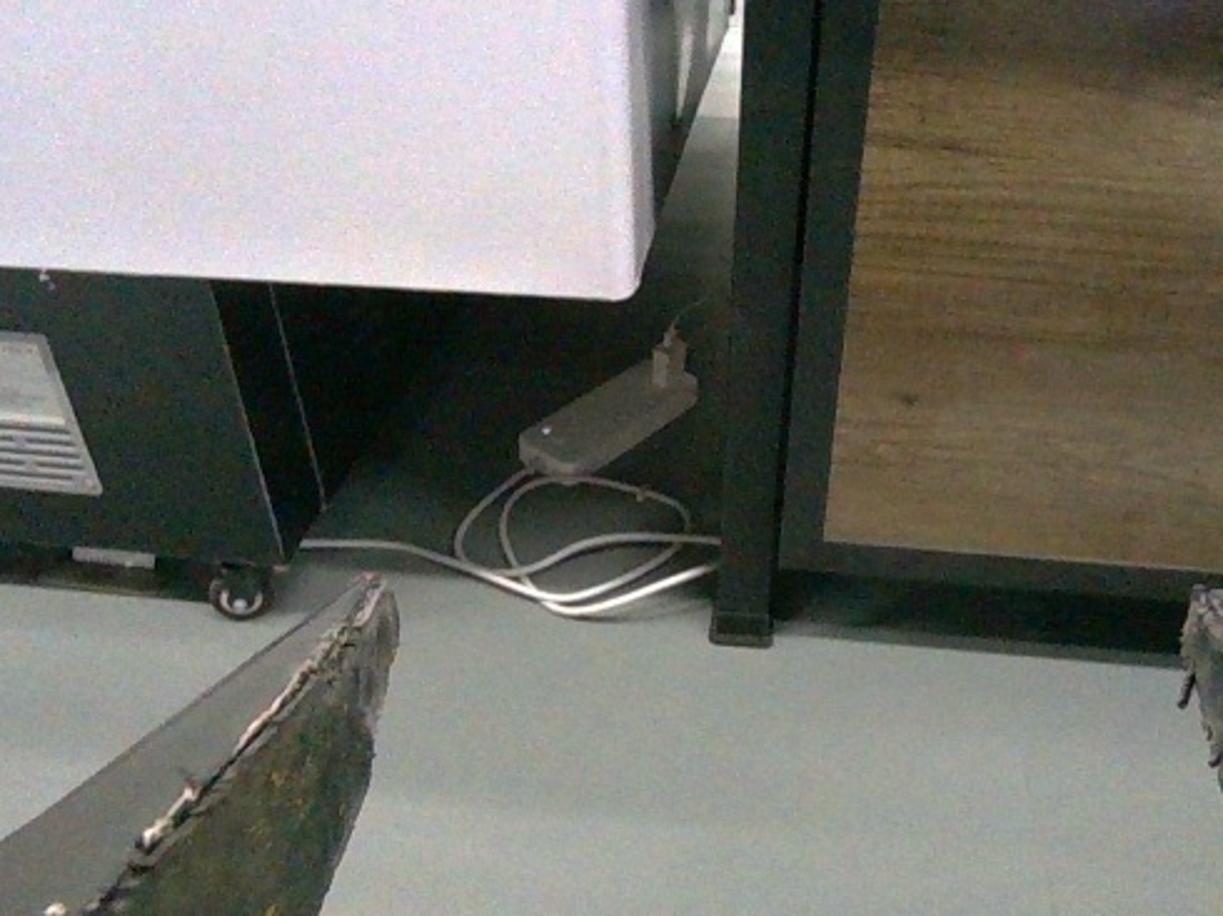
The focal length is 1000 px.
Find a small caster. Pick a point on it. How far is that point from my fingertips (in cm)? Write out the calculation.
Where the fingertips would meet: at (786, 616), depth ≈ 10.2 cm
Small caster: at (238, 590), depth ≈ 84.6 cm
Ahead = object depth − fingertip depth = 84.6 − 10.2 = 74.4 cm
Right of the fingertips ≈ -40.3 cm
Down from the fingertips ≈ 13.6 cm
Total distance = √(ahead² + right² + down²) = √(74.4² + (-40.3)² + 13.6²) = 85.7 cm
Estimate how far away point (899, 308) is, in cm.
65.1
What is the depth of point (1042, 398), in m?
0.672
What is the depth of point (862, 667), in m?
0.808
